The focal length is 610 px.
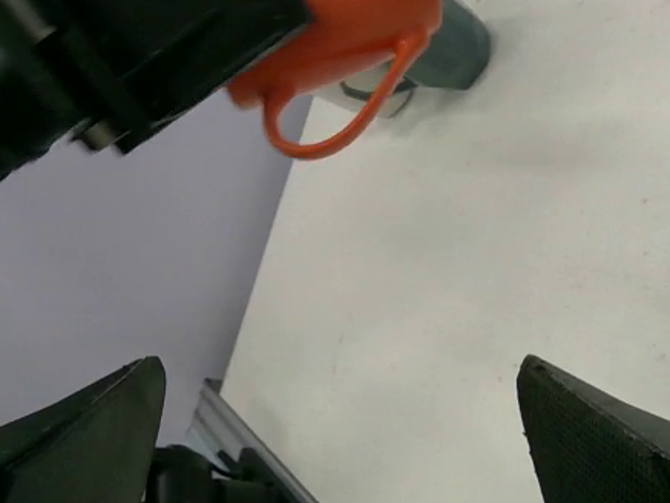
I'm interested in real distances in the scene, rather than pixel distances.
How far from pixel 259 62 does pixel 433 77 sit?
30.6cm

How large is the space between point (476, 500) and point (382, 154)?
36.2cm

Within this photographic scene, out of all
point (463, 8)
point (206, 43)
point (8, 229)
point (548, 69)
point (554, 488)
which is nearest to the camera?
point (554, 488)

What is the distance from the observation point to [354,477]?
0.52 metres

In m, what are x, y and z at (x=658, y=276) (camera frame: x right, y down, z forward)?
(0.183, 0.014, 0.336)

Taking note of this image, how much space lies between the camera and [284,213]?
2.666 feet

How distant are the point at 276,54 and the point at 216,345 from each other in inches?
26.36

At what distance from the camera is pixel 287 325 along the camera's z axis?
71.2cm

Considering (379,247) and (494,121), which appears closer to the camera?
(494,121)

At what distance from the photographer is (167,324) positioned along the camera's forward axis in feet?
2.73

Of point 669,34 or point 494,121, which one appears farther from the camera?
point 494,121

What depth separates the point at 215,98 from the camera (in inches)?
32.33

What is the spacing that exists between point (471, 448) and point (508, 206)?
0.592ft

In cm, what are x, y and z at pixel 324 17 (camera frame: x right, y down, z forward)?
(-0.4, -9.5, 24.9)

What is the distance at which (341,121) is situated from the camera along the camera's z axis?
2.439 feet

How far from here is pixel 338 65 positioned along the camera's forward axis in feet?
0.87

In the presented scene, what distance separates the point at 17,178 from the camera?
0.72 meters

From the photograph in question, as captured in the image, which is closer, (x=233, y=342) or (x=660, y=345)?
(x=660, y=345)

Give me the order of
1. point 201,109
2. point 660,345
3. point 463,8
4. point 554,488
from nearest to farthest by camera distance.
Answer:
1. point 554,488
2. point 660,345
3. point 463,8
4. point 201,109

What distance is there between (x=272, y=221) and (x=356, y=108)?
1.043 feet

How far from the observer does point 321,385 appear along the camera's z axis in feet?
2.01

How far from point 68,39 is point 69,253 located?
59.5cm

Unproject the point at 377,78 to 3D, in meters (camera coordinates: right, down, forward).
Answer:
(0.038, -0.153, 0.544)
